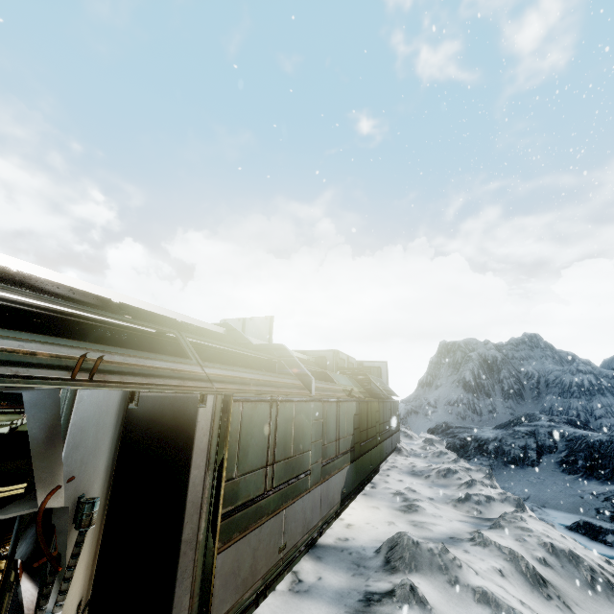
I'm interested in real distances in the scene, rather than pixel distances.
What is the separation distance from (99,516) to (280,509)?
346 cm

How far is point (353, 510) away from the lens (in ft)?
27.3

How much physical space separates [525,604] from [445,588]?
4.04 ft

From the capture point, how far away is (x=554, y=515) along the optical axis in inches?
448

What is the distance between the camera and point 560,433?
715 inches

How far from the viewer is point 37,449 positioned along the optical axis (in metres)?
1.58

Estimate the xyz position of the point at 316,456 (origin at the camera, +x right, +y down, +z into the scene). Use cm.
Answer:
(20, 325, 670)

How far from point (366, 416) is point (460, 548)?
5.22 metres

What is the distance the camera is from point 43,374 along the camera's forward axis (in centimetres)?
250

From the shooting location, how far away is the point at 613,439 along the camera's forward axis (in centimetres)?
1459

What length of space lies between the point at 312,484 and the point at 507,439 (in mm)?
17265

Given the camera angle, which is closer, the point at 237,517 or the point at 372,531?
the point at 237,517

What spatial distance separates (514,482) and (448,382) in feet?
72.5

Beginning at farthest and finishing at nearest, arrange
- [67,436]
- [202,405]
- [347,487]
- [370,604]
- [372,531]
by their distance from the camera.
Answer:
[347,487] → [372,531] → [370,604] → [202,405] → [67,436]

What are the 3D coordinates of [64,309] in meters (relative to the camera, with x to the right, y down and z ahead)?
(-2.97, 0.03, 3.76)

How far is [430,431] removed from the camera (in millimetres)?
28703

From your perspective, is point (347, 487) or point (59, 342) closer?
point (59, 342)

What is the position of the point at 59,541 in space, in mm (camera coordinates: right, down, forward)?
(-1467, 1393, 1823)

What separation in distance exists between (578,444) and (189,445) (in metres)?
20.2

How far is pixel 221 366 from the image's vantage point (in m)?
5.04

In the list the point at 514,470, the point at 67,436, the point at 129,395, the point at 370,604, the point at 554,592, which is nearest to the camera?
the point at 67,436

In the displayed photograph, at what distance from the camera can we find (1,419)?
831 cm

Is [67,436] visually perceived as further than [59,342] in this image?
No
